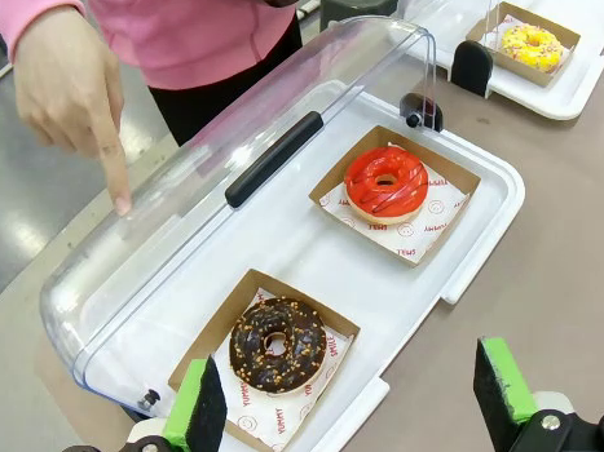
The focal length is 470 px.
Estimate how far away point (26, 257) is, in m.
1.651
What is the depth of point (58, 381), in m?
0.445
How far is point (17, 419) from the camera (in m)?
1.272
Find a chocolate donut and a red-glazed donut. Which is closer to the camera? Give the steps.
Chocolate donut: pixel (280, 373), depth ≈ 39.9 cm
Red-glazed donut: pixel (386, 180), depth ≈ 51.1 cm
Depths: 39.9 < 51.1
Closer to the camera: chocolate donut
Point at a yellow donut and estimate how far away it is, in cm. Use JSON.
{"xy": [530, 44], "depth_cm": 61.2}
